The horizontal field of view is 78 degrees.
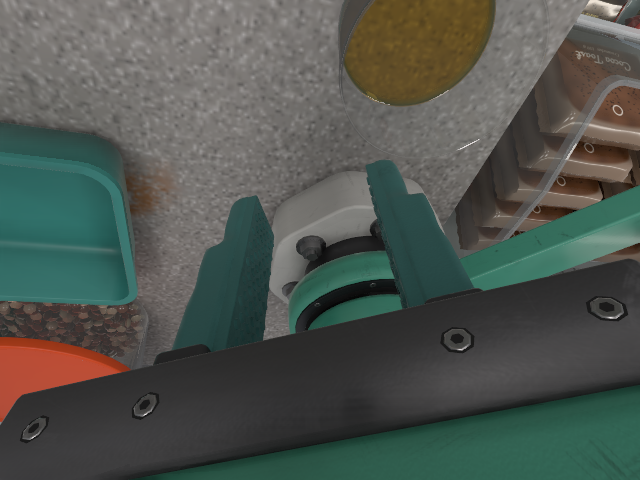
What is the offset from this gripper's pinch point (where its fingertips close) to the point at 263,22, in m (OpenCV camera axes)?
(-0.034, -0.121, 0.096)

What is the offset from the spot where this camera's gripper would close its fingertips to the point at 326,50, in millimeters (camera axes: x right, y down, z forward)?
(5, -111, 112)

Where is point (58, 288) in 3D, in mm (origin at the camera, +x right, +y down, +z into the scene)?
(-230, 43, 349)

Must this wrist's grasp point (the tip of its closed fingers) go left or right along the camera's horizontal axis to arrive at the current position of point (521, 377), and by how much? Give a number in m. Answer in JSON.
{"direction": "right", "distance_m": 0.027}

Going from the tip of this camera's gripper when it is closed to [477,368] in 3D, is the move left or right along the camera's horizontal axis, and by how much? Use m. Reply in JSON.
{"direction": "right", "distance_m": 0.022}

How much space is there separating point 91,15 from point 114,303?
23.1cm

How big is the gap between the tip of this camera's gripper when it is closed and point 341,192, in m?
0.173

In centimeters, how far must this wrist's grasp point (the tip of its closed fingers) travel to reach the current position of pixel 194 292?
6.2

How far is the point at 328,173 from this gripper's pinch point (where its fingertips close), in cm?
19.3

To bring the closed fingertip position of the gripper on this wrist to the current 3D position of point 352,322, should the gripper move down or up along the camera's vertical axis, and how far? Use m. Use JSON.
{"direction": "down", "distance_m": 0.028}

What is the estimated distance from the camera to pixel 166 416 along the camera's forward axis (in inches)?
2.43

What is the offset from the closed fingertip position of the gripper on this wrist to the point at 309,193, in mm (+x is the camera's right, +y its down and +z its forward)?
(-8, -26, 191)

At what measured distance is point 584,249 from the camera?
30.6cm

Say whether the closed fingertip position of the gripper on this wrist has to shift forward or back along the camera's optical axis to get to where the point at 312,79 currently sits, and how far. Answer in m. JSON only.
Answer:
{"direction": "forward", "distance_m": 0.126}

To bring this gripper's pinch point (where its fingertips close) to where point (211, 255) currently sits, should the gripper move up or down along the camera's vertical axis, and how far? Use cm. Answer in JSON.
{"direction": "down", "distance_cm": 1.9}

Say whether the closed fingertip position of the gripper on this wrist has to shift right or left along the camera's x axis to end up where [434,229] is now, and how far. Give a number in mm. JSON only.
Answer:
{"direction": "right", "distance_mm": 30}

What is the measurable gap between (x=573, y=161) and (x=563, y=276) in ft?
1.624

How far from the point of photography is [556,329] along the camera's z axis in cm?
5.5

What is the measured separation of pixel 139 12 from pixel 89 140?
9.5 cm

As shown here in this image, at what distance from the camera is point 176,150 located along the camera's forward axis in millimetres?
309
